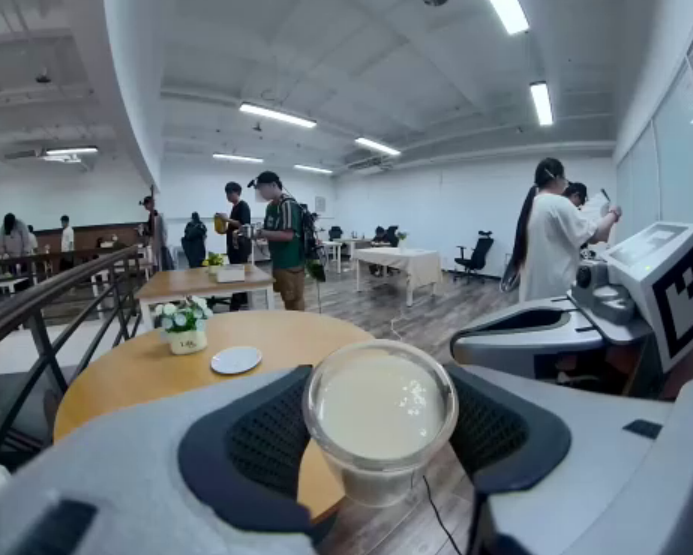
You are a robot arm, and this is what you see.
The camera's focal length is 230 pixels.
In camera coordinates, point 416,143 has a depth of 4.6 m.
The camera depth at point 185,200 is 5.1 m.
The depth of point 374,228 is 6.5 m.
The z-distance from the camera to point 516,206 is 3.7 m.
The cup at pixel 380,404 and point 506,141 sit about 5.2 m from each other.
